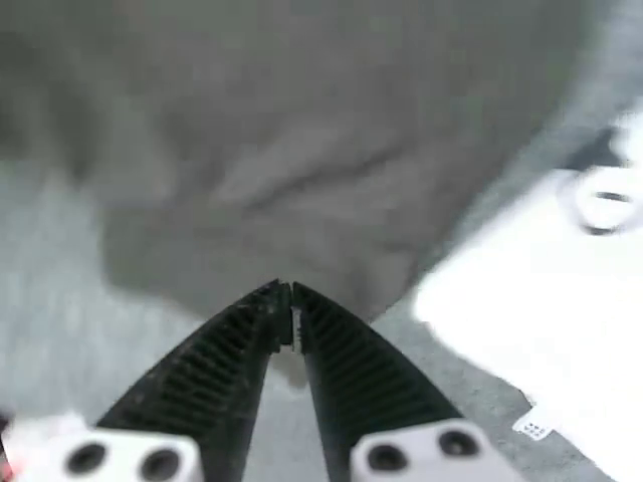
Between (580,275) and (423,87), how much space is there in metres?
0.095

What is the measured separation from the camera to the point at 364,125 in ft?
0.584

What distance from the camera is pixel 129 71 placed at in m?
0.174

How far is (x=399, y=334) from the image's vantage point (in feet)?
0.745

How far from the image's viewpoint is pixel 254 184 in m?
0.192

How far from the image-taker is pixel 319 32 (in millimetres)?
164

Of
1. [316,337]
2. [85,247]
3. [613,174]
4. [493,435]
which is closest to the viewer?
[316,337]

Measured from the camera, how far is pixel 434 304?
0.191m

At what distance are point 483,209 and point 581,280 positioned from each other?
4.6 centimetres

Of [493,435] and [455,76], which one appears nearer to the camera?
[455,76]

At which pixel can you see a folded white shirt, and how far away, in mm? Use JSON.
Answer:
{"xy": [543, 321], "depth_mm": 190}

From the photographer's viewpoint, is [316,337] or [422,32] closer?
[316,337]

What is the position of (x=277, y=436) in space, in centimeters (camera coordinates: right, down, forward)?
(-2.3, 11.7, 26.8)

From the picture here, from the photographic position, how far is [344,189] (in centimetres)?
19.1

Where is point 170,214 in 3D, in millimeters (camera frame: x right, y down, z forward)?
(-64, -9, 202)

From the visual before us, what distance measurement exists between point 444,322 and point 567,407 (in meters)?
0.078

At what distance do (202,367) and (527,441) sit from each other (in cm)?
23.2

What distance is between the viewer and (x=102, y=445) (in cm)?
7.4
